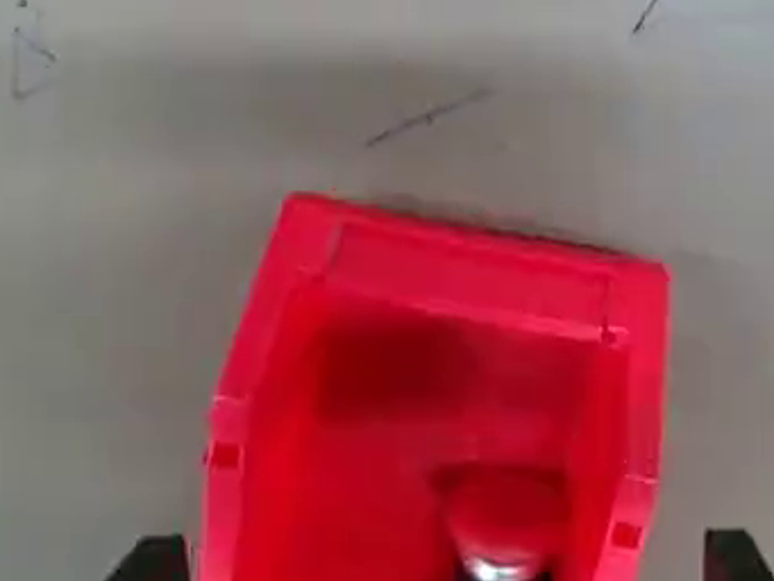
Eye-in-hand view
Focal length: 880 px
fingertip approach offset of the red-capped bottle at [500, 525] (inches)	4.3
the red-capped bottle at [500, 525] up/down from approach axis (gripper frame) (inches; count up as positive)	-1.9
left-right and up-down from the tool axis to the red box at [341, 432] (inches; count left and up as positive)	(1.8, -1.1)
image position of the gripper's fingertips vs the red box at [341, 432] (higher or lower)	lower
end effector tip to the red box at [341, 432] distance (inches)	5.6
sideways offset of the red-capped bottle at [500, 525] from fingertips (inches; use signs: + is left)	-0.3
